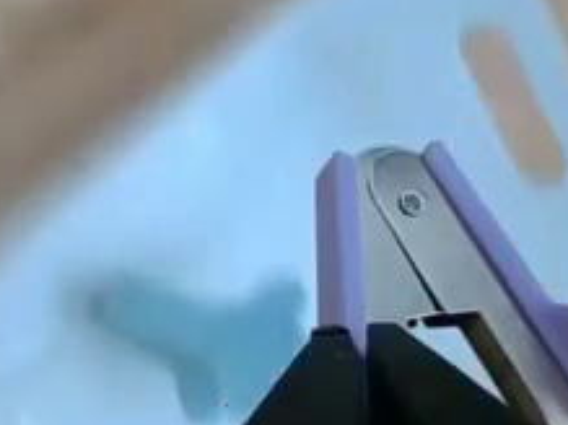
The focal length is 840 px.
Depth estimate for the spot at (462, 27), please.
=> Approx. 24.3 cm
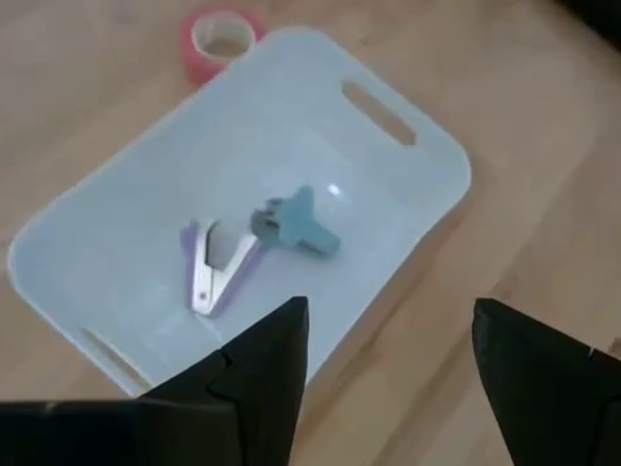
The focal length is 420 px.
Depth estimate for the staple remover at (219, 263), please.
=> Approx. 26.0 cm
